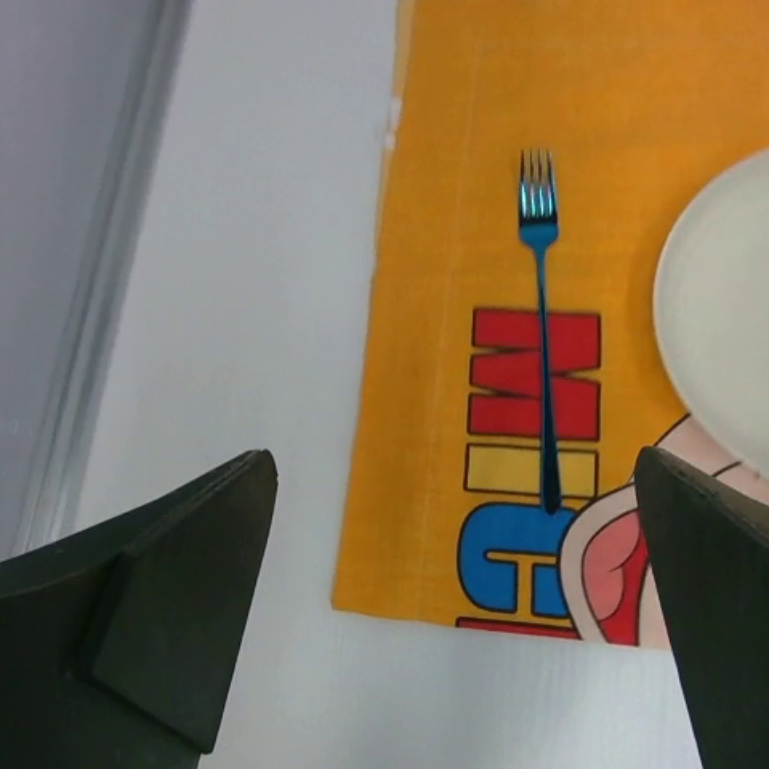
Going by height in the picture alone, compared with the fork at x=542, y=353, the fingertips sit lower.
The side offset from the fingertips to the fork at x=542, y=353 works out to 2.0 inches to the right.
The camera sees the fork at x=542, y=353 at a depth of 14.3 inches.
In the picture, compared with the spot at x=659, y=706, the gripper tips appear higher.
